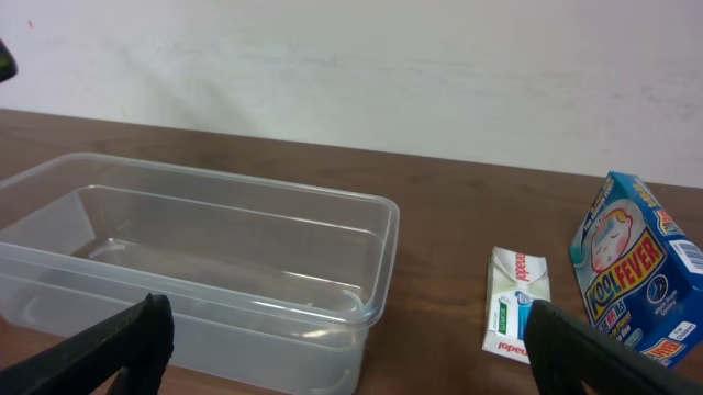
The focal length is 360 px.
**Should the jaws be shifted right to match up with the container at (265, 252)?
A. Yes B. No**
B

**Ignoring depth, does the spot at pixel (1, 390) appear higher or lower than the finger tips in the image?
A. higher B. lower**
B

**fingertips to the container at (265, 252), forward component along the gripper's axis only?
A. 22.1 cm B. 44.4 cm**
A

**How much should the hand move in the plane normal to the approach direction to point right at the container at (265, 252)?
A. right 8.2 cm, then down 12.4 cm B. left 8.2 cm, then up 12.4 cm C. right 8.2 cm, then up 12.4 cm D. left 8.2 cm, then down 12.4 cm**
D

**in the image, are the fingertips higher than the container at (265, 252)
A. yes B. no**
B

